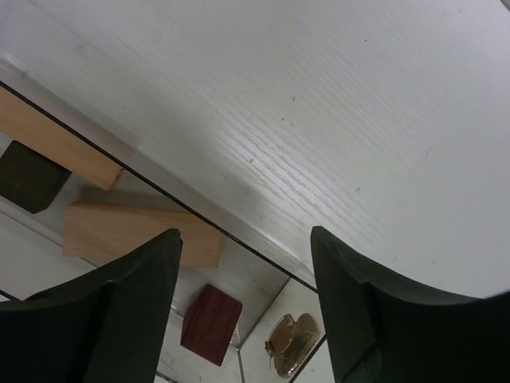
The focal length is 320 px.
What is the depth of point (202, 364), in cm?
22.0
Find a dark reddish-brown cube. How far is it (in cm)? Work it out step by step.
Pixel: (209, 322)
Edge pixels: (187, 312), (232, 334)
Apparent size = sqrt((232 - 187)^2 + (334 - 312)^2) = 50 px
True size: about 3.3 cm
Depth = focal length * true size / apparent size = 320 * 3.3 / 50 = 21.1 cm
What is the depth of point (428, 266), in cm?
23.8
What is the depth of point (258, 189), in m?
0.207
